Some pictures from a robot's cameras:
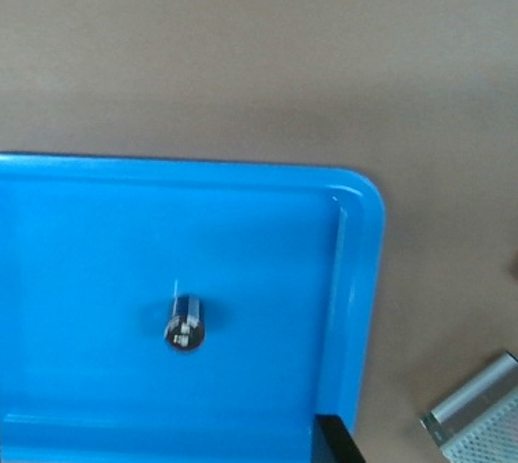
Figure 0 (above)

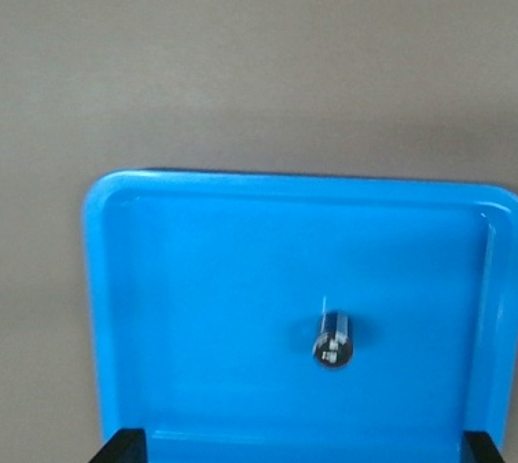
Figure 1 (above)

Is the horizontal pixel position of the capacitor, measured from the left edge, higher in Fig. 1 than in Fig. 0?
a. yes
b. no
a. yes
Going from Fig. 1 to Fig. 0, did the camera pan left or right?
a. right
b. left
a. right
